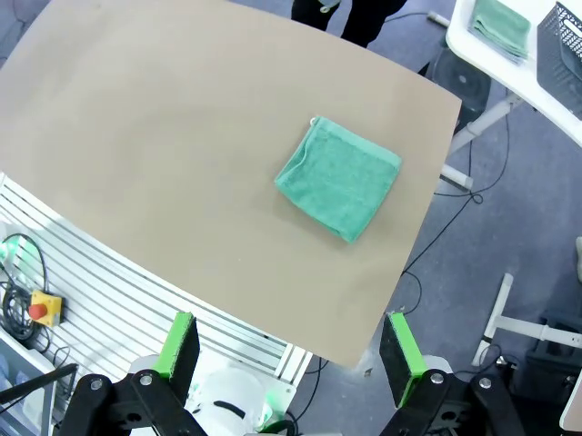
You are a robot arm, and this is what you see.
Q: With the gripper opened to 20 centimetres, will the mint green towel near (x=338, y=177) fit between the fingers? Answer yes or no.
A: Yes.
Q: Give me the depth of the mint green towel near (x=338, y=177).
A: Around 56.0 centimetres.
